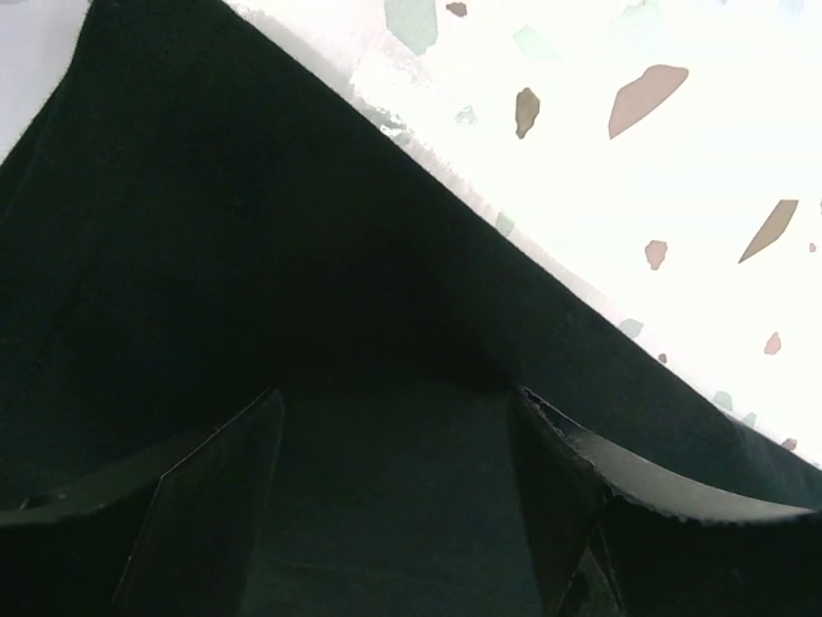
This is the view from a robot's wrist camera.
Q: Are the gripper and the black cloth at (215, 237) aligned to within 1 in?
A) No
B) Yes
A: A)
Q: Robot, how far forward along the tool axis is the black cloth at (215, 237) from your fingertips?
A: 0.7 in
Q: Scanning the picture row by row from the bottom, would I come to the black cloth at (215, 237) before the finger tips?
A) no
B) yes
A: A)
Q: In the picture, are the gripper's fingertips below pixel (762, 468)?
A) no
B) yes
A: A)
